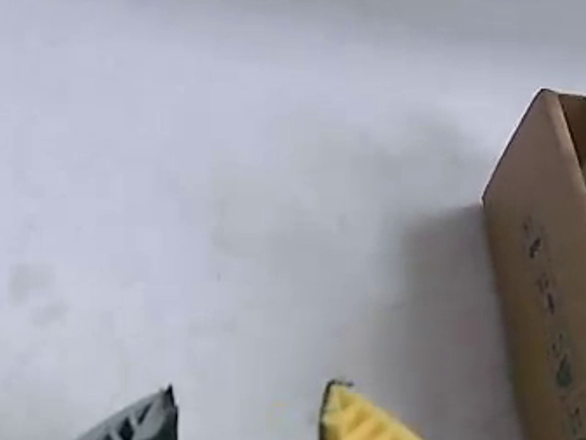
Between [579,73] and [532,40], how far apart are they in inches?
1.18

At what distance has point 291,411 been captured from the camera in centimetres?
26.6

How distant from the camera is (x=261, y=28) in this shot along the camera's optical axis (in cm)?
39.0

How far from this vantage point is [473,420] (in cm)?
28.5

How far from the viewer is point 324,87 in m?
0.37

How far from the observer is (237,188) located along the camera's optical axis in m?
0.32

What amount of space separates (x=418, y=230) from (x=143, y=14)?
16.9 cm

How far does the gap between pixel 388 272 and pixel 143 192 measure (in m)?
0.10

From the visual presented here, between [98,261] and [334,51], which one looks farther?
[334,51]

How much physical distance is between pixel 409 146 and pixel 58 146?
0.502 ft

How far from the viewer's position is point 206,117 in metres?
0.34

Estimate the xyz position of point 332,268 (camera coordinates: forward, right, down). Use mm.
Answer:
(304, 15, 19)

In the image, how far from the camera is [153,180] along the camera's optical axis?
31.0cm

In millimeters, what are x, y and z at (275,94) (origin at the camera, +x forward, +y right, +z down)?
(359, -8, -57)

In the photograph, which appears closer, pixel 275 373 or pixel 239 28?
pixel 275 373

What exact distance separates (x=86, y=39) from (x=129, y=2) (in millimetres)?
38

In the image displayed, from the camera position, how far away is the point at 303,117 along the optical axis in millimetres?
354

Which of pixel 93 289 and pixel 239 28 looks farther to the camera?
pixel 239 28

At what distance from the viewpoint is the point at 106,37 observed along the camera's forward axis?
14.22 inches

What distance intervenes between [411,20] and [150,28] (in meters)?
0.14

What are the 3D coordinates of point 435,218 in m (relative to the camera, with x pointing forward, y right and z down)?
(0.335, 0.059, -0.001)
